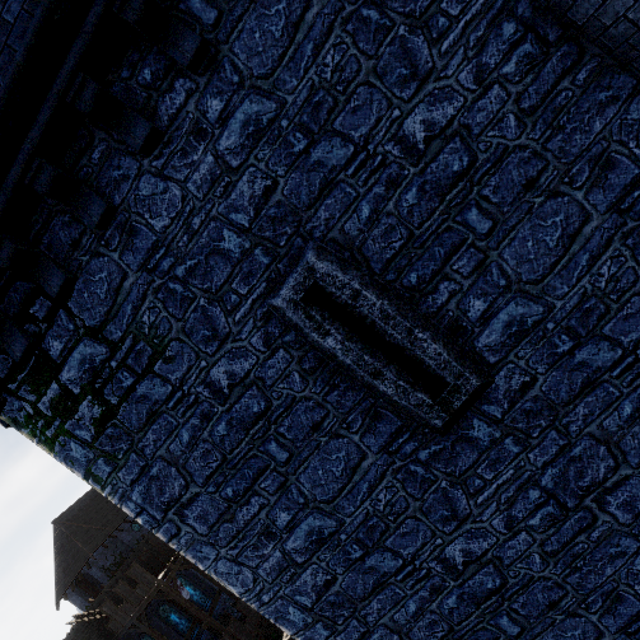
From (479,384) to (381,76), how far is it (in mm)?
3350

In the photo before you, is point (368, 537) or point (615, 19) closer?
point (615, 19)

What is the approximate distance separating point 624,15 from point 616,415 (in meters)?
3.77

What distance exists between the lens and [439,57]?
4.15 m

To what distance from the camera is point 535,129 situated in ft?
13.6

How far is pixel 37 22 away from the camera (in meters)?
3.99

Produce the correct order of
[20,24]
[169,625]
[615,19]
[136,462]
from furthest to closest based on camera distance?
[169,625] → [136,462] → [20,24] → [615,19]

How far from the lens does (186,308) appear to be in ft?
15.8

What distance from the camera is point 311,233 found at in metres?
4.54

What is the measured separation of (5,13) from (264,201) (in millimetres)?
3063

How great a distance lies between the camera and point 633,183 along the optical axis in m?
4.14

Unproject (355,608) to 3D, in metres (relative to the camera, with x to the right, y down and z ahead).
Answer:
(0.46, 3.76, 5.19)

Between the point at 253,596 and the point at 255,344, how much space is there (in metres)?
3.52

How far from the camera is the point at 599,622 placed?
15.9 ft

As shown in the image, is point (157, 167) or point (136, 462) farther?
point (136, 462)

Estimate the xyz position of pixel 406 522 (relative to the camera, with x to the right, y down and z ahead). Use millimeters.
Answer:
(1055, 2485, 4934)

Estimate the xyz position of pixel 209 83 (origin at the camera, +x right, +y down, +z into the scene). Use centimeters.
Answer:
(-119, -253, 442)

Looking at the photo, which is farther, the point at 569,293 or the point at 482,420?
the point at 482,420

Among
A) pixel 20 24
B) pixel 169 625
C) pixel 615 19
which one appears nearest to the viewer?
pixel 615 19

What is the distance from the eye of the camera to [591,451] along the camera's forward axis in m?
4.57

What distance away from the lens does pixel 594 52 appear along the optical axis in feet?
13.2

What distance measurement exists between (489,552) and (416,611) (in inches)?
48.5

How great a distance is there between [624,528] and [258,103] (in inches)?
246
